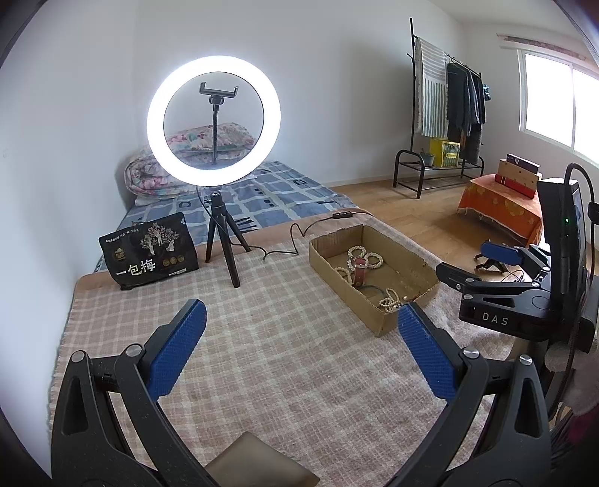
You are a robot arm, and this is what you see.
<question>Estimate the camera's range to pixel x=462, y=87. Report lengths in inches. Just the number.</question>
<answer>56.5</answer>
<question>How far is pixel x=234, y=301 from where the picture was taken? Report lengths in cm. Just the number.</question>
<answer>43.8</answer>
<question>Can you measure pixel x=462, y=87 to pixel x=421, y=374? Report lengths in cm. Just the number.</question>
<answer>242.6</answer>
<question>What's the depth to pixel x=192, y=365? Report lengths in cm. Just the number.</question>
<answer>30.3</answer>
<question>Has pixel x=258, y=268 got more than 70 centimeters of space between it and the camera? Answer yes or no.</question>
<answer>no</answer>
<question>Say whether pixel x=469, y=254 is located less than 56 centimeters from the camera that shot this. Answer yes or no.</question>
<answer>no</answer>
